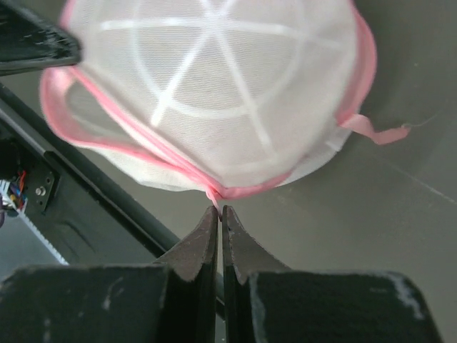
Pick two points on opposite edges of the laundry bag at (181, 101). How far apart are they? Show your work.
Actual size ≈ 19.4 cm
Edges: (41, 101), (362, 101)
Apparent size = 362 - 41 = 321 px
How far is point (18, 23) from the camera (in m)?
0.142
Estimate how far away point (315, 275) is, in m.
0.033
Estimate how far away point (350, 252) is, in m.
0.239
